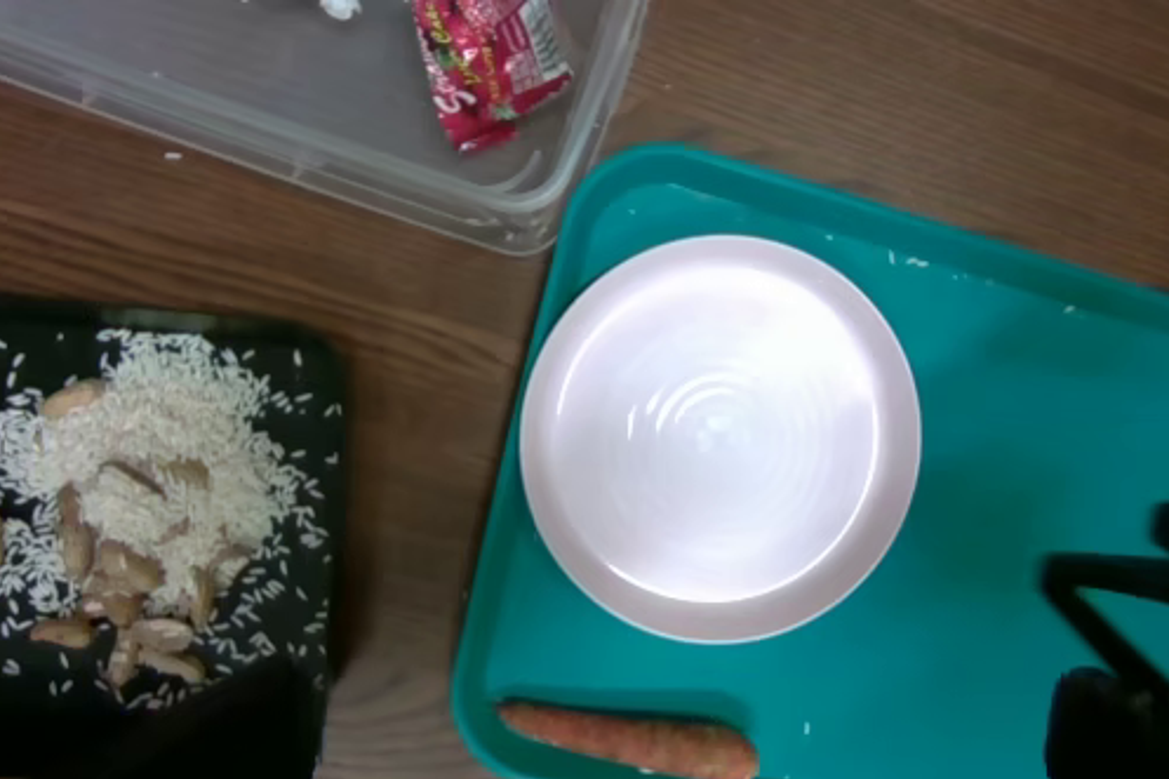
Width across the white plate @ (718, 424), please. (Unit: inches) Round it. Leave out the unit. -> 7
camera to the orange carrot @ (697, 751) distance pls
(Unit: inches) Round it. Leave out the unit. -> 14
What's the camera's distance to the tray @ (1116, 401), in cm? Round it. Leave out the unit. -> 41
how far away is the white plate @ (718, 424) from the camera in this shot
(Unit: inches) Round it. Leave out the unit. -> 14
